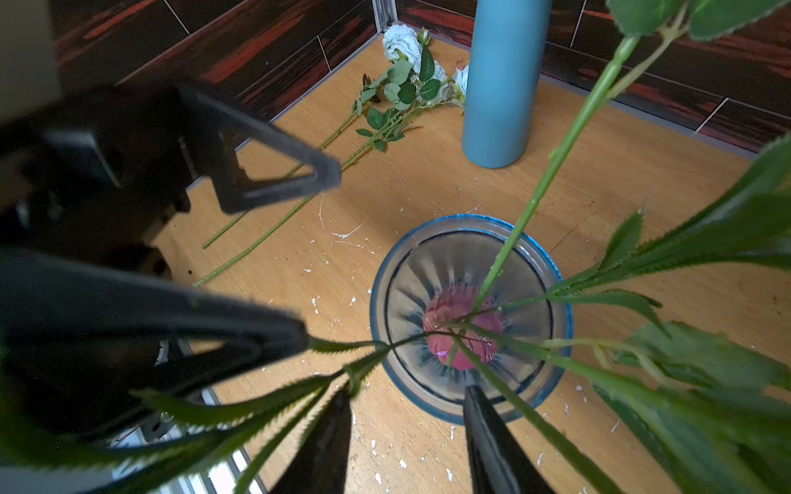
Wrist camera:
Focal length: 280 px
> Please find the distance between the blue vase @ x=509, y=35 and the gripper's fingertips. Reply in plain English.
About 35.0cm straight-line.
